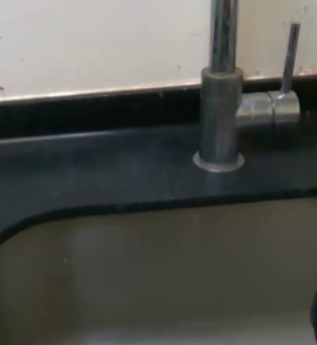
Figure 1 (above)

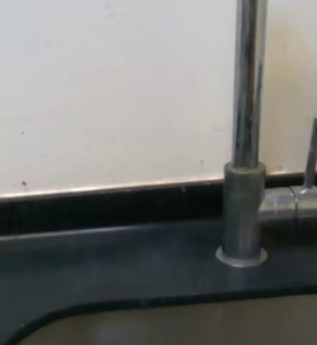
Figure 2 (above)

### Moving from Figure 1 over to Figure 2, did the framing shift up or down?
Up.

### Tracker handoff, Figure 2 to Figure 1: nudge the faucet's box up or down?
Up.

